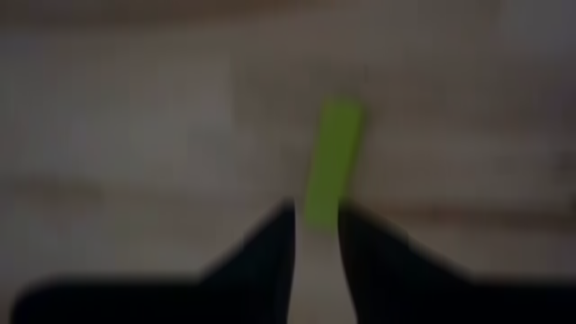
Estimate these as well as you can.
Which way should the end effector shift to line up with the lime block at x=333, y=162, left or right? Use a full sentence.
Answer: For alignment with the lime block at x=333, y=162, the direction of travel is right.
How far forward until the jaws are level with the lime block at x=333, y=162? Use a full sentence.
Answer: The forward offset of the lime block at x=333, y=162 from the gripper's fingertips along the gripper's axis is 6.7 cm.
